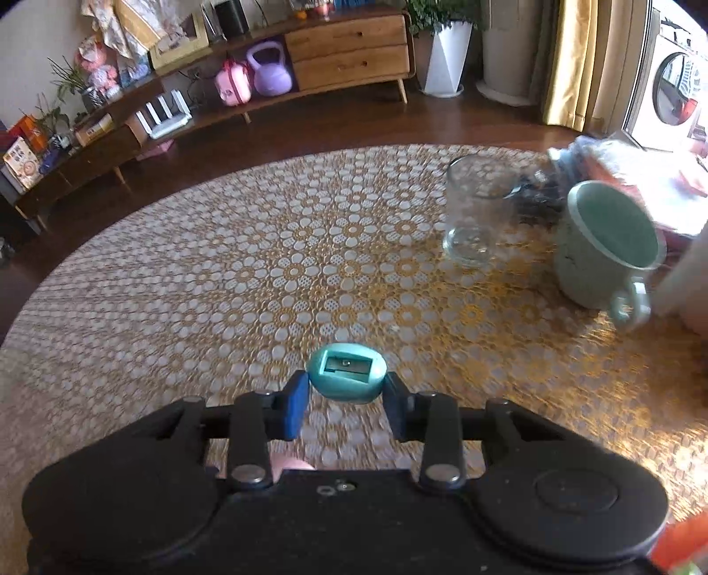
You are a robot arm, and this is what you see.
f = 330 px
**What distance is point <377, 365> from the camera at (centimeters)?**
13.7

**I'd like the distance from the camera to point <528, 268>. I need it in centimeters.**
24.7

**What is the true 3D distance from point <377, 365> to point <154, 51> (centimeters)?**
189.3

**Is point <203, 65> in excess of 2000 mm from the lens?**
No

